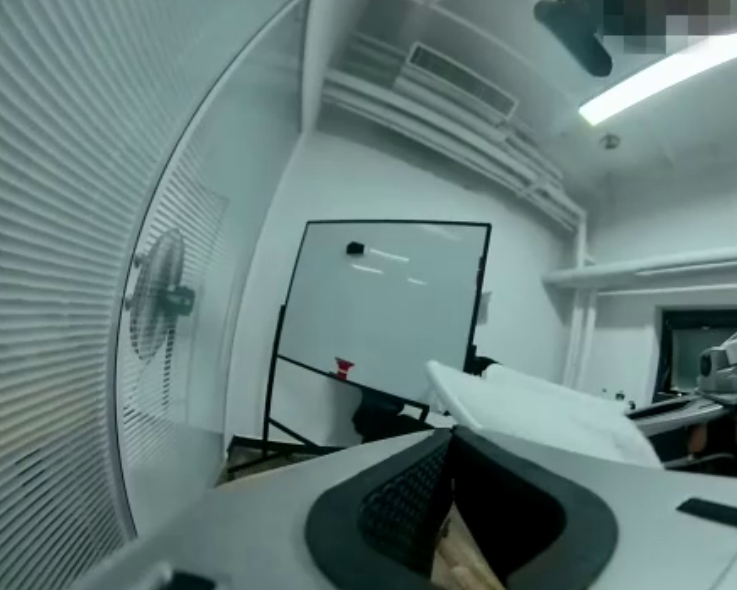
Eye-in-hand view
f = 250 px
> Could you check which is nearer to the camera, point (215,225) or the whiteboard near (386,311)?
point (215,225)
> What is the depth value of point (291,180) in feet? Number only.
6.4
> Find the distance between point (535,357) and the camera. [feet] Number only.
7.7
